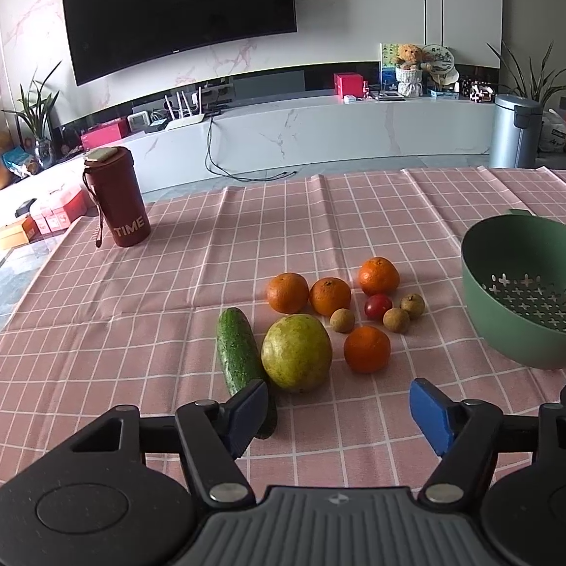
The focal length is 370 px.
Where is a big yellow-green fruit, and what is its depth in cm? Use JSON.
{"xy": [296, 346], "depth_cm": 29.2}
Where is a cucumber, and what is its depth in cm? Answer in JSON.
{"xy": [238, 353], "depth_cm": 31.4}
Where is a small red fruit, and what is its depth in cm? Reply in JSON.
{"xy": [378, 304], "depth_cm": 37.3}
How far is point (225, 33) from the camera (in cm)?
135.5
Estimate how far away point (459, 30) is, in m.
1.542
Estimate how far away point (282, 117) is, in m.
1.572
